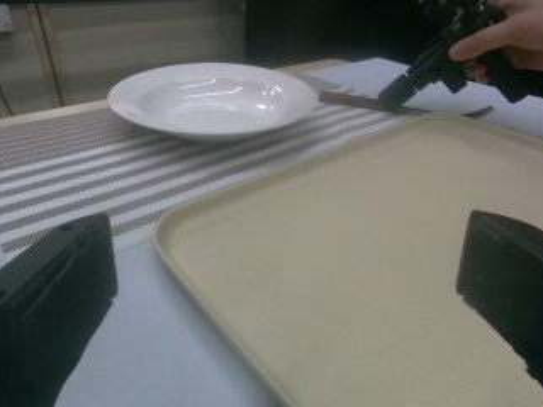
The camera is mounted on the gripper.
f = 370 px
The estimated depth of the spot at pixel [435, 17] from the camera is 0.408 m.
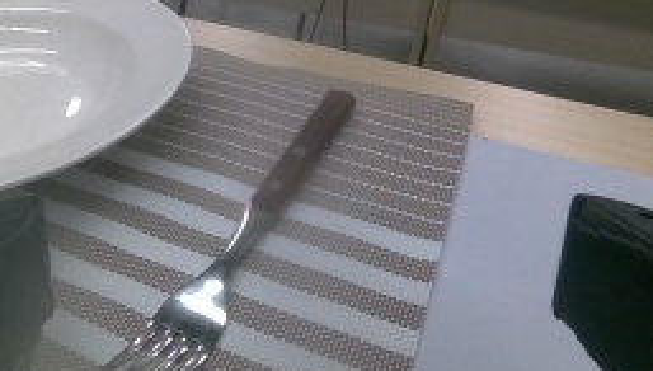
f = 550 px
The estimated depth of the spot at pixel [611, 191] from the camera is 0.263 m.
